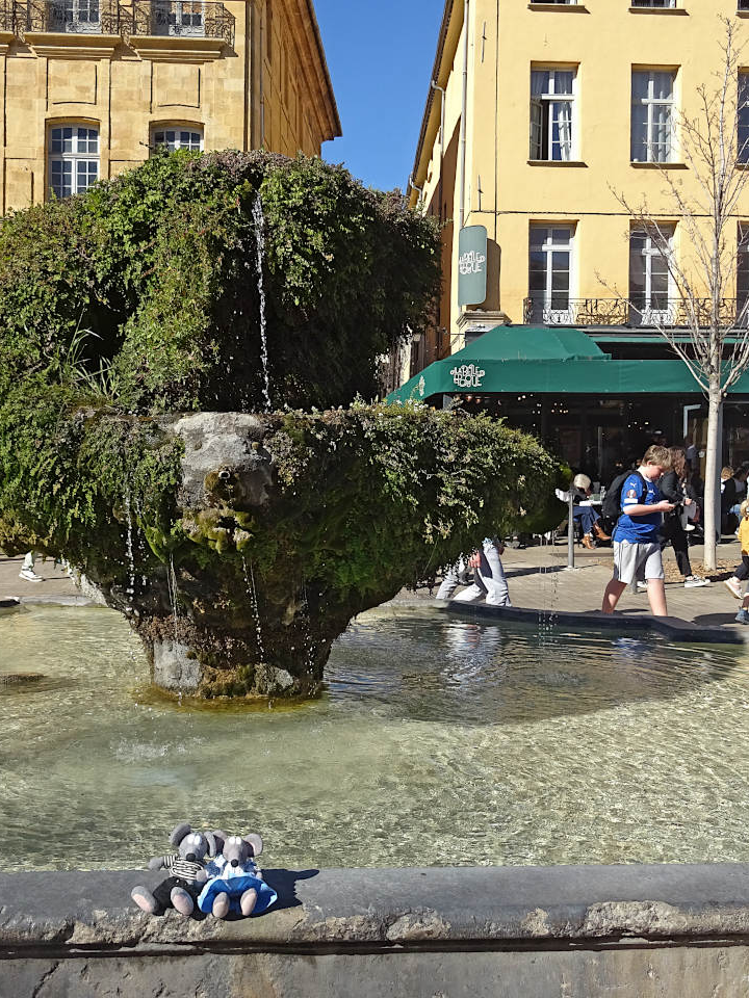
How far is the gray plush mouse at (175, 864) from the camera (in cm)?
223.2
